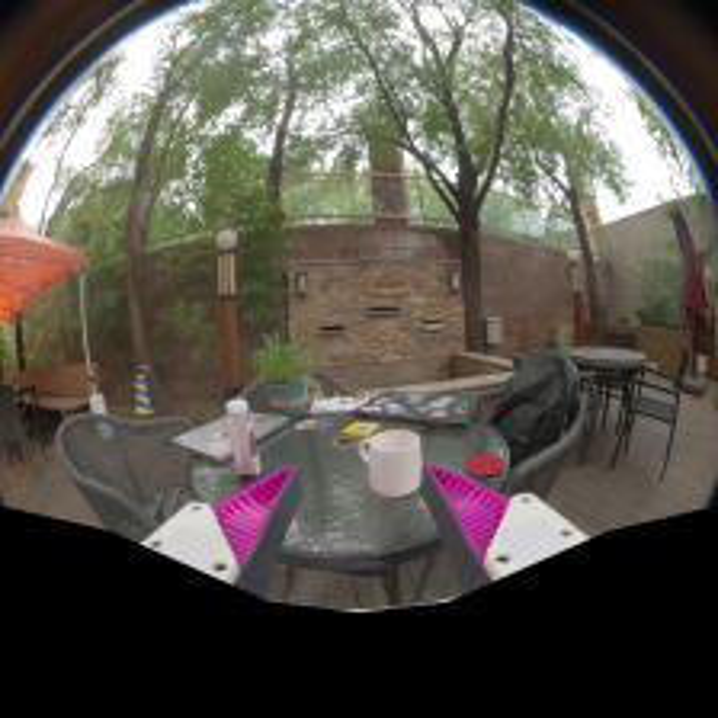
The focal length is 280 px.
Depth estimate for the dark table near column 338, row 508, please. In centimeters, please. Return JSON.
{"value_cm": 42.0}
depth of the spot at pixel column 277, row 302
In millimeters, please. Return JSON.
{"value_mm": 3047}
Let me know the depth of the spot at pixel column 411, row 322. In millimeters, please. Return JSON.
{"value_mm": 3884}
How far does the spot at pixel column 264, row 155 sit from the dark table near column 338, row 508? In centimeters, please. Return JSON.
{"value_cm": 367.4}
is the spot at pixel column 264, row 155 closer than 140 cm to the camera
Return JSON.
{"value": false}
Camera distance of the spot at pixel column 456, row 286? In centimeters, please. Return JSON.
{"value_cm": 399.5}
